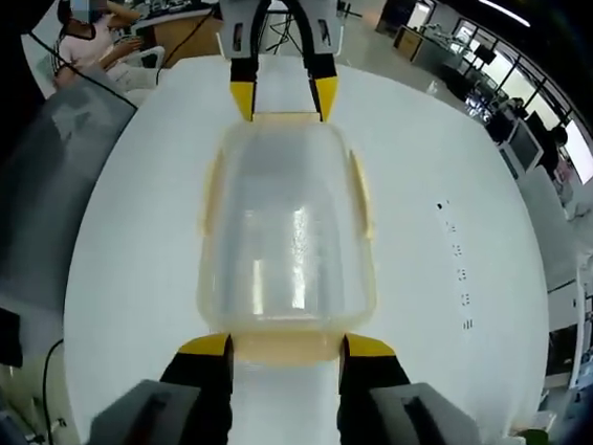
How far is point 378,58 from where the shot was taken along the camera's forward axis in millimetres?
2764

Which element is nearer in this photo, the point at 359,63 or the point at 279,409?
the point at 279,409

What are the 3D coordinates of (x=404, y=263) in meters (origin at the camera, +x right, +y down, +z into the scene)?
(0.149, 0.054, 0.273)

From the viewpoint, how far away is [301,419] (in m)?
0.167

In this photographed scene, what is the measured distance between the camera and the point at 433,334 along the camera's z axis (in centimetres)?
23.3

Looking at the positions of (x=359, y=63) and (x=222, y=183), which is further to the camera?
(x=359, y=63)

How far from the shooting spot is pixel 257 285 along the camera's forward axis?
6.50 inches

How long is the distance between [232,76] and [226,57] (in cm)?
2.0

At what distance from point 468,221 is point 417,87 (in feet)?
10.771

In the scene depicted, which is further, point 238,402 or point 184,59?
point 184,59

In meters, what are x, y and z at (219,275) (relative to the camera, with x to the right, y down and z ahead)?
(-0.062, 0.043, 0.168)

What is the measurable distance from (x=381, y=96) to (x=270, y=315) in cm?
57.8

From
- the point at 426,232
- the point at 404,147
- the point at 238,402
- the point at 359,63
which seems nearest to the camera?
the point at 238,402

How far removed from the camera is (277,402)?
173 mm

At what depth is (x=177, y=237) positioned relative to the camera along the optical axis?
0.775 ft

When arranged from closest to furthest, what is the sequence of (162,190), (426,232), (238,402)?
(238,402) < (162,190) < (426,232)

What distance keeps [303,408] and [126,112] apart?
566 millimetres

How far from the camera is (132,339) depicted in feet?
0.558

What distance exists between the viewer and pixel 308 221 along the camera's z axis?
0.187 metres

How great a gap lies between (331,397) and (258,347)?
0.159 meters

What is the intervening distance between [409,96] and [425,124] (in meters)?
0.142

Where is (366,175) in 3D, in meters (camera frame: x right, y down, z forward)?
(0.110, -0.074, 0.331)

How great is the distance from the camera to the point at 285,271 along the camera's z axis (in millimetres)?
171
